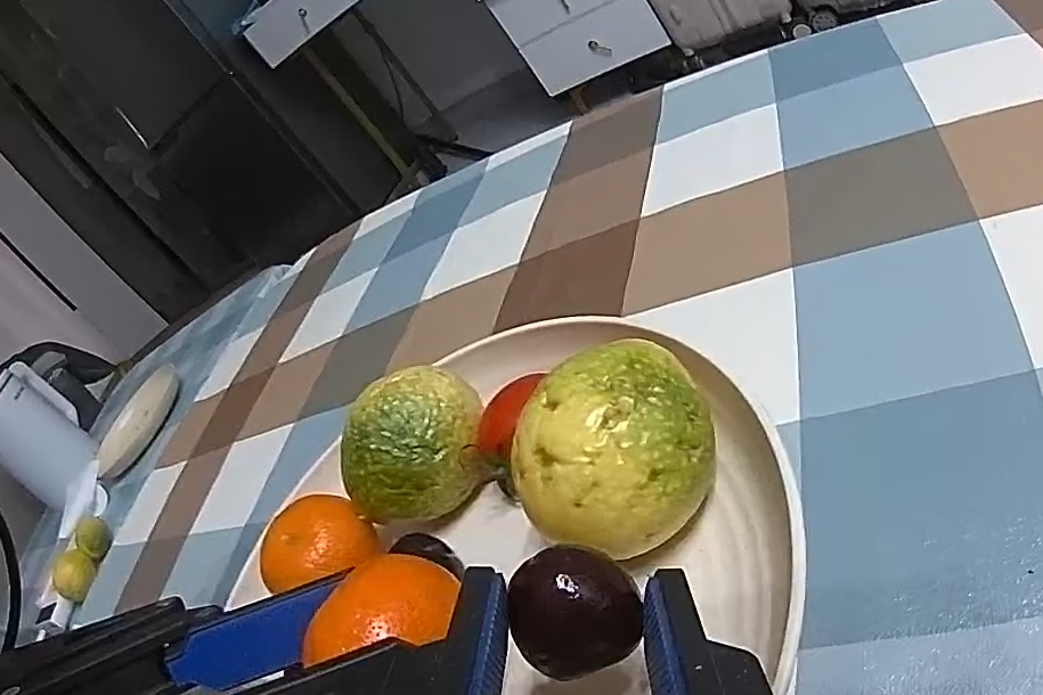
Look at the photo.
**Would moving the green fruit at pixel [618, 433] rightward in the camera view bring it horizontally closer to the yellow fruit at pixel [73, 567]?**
No

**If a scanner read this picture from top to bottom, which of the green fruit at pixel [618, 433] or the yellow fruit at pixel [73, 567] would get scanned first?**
The green fruit

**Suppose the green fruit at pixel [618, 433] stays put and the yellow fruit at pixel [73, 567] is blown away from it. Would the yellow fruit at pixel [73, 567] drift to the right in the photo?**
No

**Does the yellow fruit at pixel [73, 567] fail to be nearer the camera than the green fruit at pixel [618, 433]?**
Yes

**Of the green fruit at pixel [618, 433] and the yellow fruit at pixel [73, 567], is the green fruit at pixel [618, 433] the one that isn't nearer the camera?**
No

